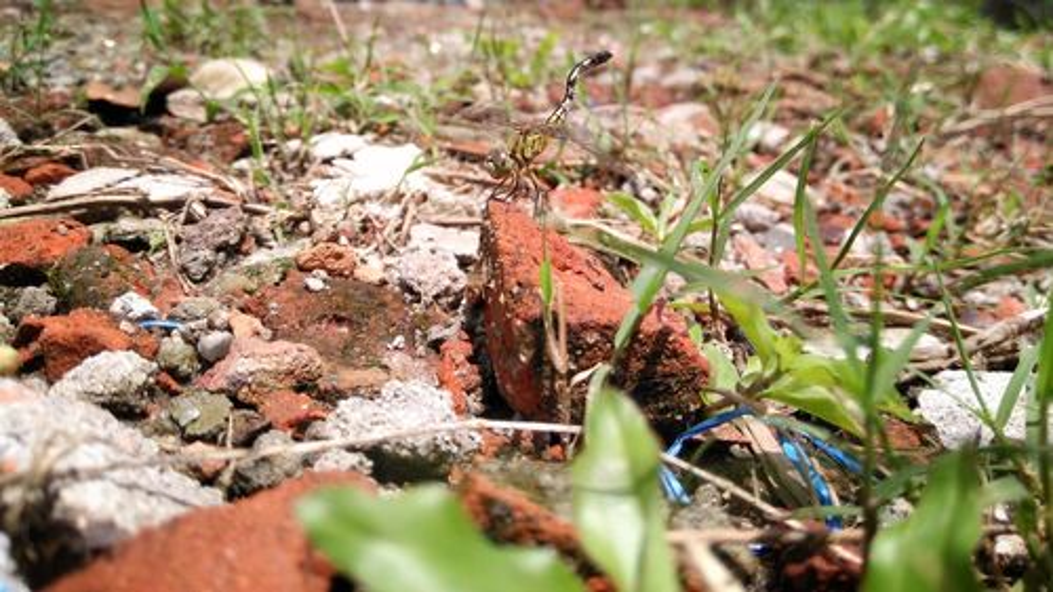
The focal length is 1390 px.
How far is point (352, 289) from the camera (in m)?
0.39
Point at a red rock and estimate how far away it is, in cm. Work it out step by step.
Position in the image: (586, 325)
Endpoints: (481, 258), (696, 409)
Apparent size = √((696 - 481)² + (409 - 258)²) = 263 px
Physical size ≈ 6.3 cm
Depth = focal length · physical size / apparent size = 1390 · 6.3 / 263 = 33.3 cm
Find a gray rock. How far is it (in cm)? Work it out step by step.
Position in the image: (399, 420)
Endpoints: (308, 428), (479, 443)
Apparent size = √((479 - 308)² + (443 - 428)²) = 172 px
Physical size ≈ 4.1 cm
Depth = focal length · physical size / apparent size = 1390 · 4.1 / 172 = 33.1 cm
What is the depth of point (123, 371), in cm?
32.9
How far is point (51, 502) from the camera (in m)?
0.28
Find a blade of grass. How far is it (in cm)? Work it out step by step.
Position in the image: (679, 232)
Endpoints: (611, 359), (769, 87)
Apparent size = √((769 - 611)² + (359 - 87)²) = 315 px
Physical size ≈ 7.2 cm
Depth = focal length · physical size / apparent size = 1390 · 7.2 / 315 = 31.8 cm
